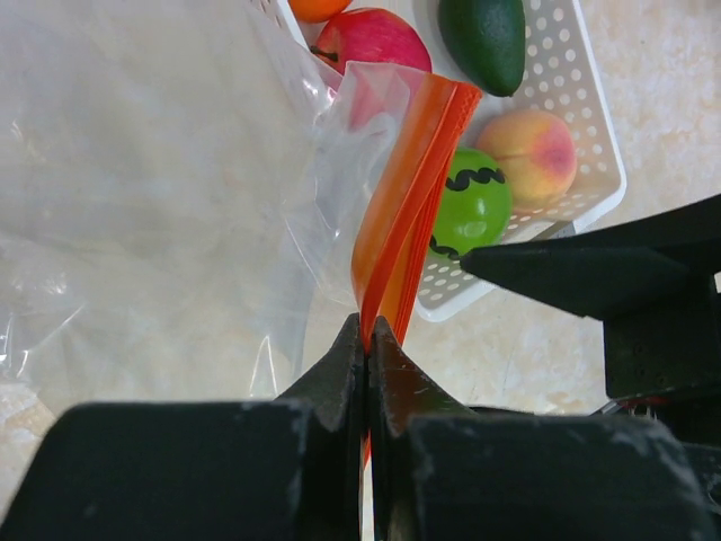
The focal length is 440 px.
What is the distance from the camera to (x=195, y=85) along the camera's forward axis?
0.29 m

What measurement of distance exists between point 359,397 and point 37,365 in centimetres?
28.6

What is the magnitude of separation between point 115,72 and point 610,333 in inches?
12.61

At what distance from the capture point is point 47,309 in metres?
0.28

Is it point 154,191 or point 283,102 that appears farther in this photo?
point 283,102

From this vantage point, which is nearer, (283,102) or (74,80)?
(74,80)

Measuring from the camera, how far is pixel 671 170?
19.16 inches

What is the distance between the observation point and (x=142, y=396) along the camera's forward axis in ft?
0.99

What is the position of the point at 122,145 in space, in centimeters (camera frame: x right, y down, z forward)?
(-15.7, -8.1, 28.1)

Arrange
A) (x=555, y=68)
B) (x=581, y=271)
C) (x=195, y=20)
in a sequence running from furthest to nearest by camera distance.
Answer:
1. (x=555, y=68)
2. (x=195, y=20)
3. (x=581, y=271)

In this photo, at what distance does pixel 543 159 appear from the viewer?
32.6 centimetres

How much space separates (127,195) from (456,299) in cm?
22.6

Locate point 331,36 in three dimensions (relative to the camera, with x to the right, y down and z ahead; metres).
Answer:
(-0.021, -0.145, 0.271)

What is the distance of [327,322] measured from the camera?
1.143 ft

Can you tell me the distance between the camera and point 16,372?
10.71 inches

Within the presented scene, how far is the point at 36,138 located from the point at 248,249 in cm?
14.3

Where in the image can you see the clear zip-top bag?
[147, 214]

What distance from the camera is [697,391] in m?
0.16
